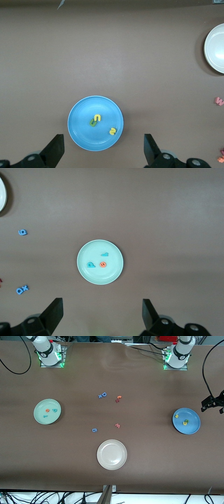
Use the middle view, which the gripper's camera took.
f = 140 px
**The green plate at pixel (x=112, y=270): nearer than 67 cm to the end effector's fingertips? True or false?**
True

